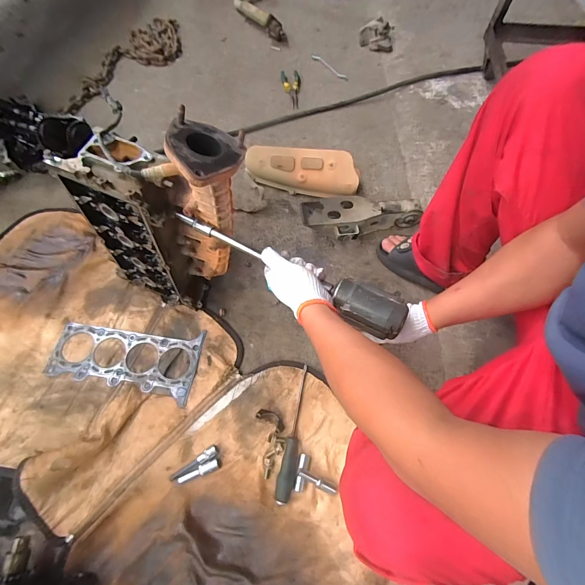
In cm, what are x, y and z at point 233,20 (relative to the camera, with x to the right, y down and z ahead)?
(-24.9, -115.4, 133.1)

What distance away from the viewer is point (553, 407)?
1.125 ft

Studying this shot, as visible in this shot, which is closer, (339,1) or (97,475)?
(97,475)

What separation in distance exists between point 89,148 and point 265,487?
2.231 ft

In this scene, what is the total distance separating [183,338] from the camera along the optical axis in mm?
727

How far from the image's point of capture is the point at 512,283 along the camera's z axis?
42.4 centimetres

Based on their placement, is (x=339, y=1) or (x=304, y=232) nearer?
(x=304, y=232)

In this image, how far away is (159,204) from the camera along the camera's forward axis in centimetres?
55.5

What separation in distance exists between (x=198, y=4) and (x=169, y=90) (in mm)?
551

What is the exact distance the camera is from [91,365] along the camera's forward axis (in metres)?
0.691

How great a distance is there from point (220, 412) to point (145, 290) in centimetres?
35.6

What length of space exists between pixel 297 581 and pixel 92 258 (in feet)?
2.696

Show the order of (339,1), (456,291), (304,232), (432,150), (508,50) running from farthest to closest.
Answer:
(339,1), (508,50), (432,150), (304,232), (456,291)

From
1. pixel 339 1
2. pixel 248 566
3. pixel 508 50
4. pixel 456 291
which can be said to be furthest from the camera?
pixel 339 1

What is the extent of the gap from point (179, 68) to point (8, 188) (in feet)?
2.463

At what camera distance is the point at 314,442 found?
0.639 metres

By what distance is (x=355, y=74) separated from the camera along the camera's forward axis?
1200 mm

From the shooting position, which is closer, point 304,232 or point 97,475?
point 97,475

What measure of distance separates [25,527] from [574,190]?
3.272 feet

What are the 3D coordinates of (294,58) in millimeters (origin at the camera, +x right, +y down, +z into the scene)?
(8, -917, 1233)

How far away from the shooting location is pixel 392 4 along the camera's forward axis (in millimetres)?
1331

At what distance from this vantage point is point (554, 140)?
363 millimetres

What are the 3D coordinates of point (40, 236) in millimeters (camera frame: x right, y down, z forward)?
(-671, -148, 836)
